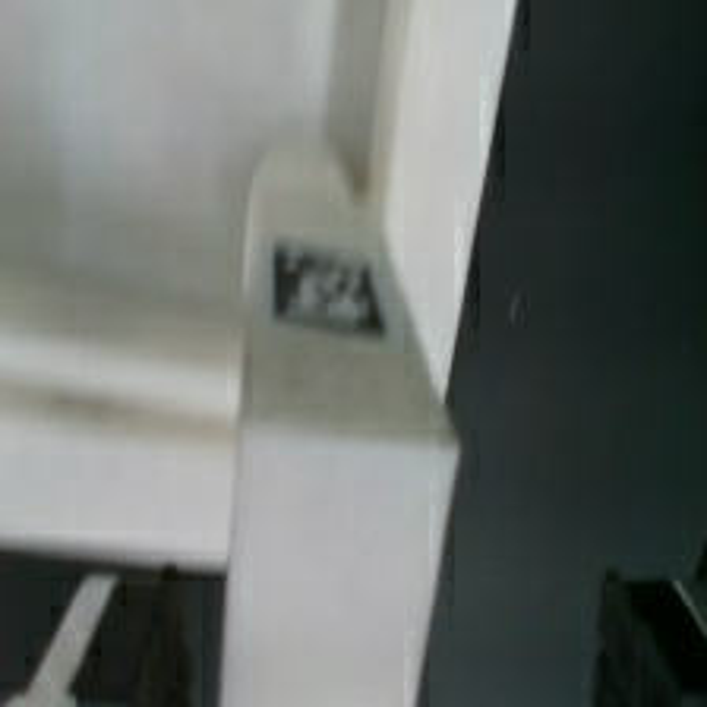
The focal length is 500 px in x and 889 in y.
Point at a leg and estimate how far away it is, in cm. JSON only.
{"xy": [332, 411], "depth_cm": 7.1}
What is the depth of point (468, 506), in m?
0.198
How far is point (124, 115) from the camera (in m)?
0.140
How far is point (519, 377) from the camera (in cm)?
18.9
